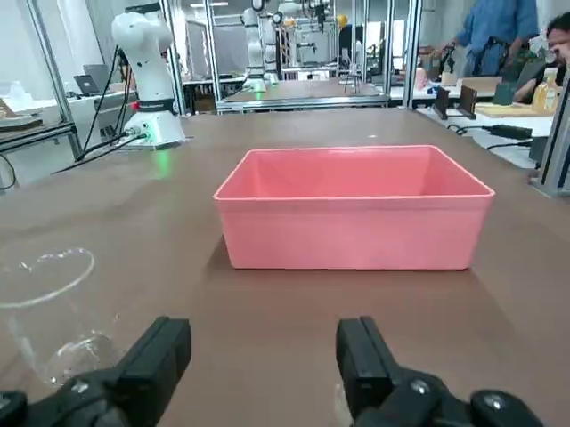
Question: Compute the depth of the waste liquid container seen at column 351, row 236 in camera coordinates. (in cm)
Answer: 40.7 cm

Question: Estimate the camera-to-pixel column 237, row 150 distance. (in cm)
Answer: 105.4 cm

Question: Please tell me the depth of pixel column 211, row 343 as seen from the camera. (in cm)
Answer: 33.1 cm

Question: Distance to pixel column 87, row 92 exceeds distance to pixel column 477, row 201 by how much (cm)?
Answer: 344.4 cm

